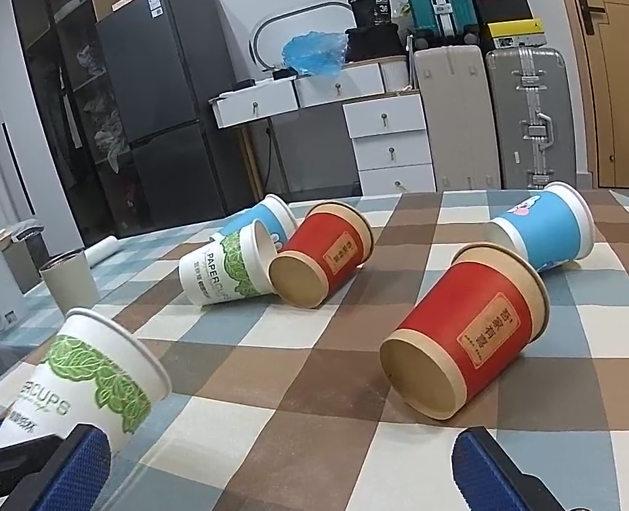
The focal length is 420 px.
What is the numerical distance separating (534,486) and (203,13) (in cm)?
256.2

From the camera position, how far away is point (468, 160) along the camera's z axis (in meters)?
1.70

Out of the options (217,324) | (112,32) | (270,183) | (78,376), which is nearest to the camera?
(78,376)

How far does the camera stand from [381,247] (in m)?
0.45

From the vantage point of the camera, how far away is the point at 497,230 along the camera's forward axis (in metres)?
0.31

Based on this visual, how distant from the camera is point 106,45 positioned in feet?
6.37

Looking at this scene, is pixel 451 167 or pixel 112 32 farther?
pixel 112 32

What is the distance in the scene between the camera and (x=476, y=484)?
0.09 m

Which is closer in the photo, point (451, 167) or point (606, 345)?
point (606, 345)

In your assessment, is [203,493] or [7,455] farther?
[203,493]

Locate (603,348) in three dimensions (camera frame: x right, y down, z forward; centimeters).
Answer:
(18.7, 5.1, 21.5)

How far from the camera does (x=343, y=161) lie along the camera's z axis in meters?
2.33

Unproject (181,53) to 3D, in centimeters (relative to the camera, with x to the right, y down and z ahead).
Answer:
(-64.8, -106.6, 189.0)

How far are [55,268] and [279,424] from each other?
54.4 centimetres

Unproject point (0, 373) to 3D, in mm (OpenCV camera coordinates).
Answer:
(-733, 250, 739)

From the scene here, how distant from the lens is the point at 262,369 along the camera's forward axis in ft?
0.92

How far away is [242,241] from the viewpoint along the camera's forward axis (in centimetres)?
36.1

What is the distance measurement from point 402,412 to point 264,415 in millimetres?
82

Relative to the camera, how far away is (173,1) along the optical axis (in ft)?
5.97

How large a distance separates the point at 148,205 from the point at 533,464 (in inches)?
101.35

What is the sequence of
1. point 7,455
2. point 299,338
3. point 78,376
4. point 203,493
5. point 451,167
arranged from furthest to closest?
point 451,167 → point 299,338 → point 203,493 → point 78,376 → point 7,455

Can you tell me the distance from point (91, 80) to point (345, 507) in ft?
9.06

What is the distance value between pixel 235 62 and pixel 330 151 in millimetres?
807
